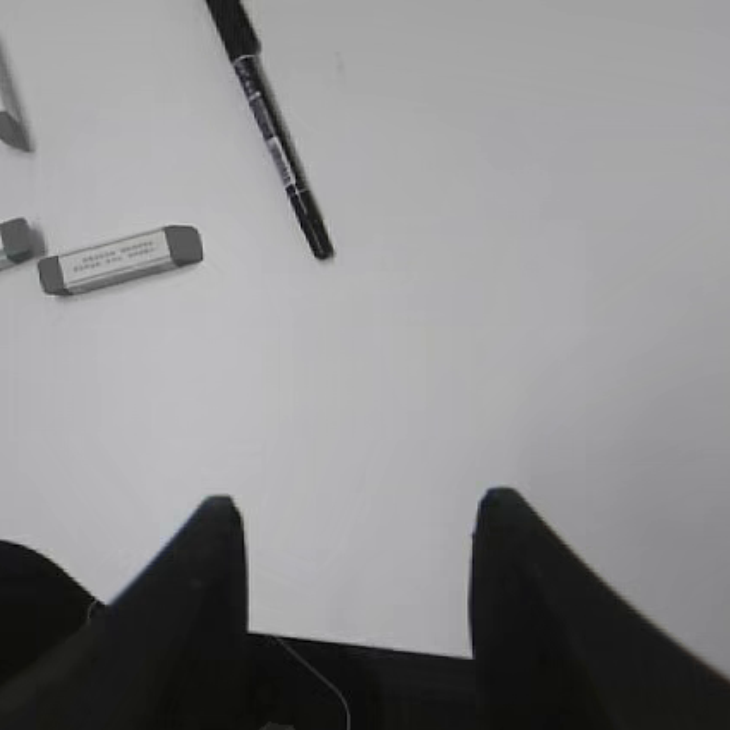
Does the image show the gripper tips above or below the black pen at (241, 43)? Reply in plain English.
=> In the image, the gripper tips are below the black pen at (241, 43).
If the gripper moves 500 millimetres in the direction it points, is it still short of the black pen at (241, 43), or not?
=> No
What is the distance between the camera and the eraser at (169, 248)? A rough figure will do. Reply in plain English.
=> The eraser at (169, 248) has a depth from the camera of 338 millimetres.
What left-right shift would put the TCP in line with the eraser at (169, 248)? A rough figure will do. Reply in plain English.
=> To be in line with the eraser at (169, 248), the fingertips should slide 72 millimetres left.
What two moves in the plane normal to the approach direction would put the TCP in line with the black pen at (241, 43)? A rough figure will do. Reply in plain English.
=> For the TCP to aim directly at the black pen at (241, 43), the required in-plane correction is 44 millimetres left and 55 millimetres up.
